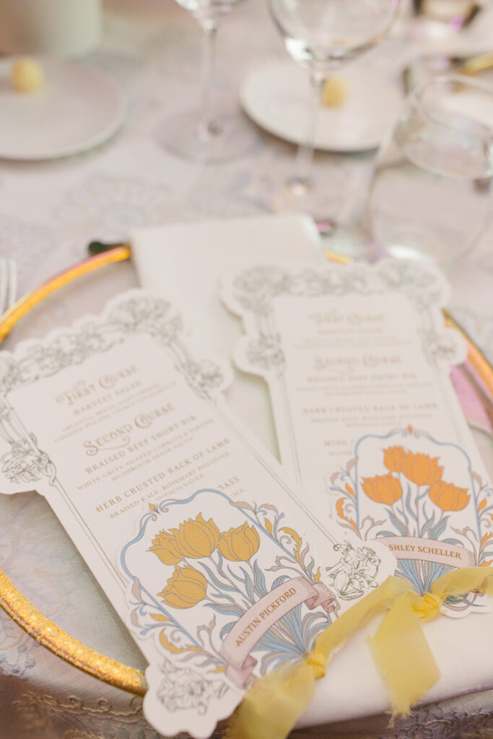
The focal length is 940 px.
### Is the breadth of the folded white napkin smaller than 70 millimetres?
No.

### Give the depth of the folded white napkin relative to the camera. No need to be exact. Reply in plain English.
639 millimetres, roughly.

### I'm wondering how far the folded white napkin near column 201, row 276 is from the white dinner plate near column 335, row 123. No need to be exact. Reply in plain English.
About 251 millimetres.

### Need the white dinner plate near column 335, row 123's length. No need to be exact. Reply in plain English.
About 138 millimetres, I think.

